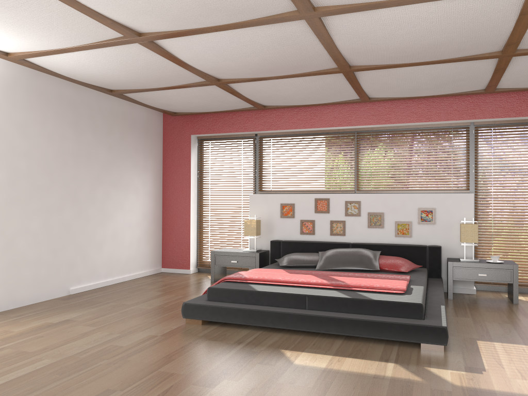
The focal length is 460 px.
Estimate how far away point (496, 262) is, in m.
5.10
